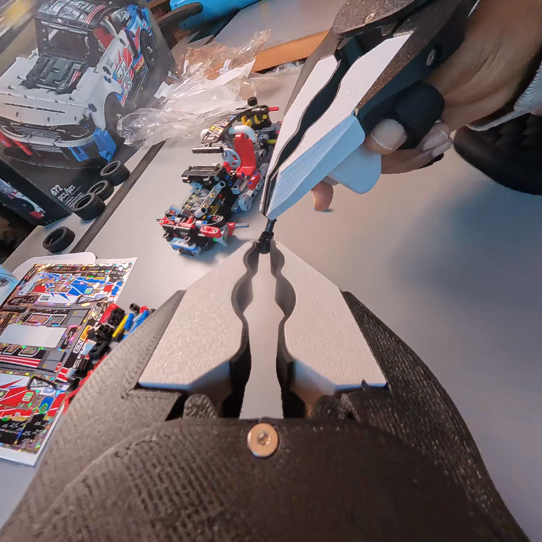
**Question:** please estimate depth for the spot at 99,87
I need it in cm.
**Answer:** 41.1 cm.

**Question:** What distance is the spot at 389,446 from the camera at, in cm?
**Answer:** 5.1 cm.

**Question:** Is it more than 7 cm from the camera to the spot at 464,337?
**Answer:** Yep.

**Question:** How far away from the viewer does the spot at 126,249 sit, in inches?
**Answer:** 12.7 in.

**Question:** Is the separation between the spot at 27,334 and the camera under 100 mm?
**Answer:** Nope.

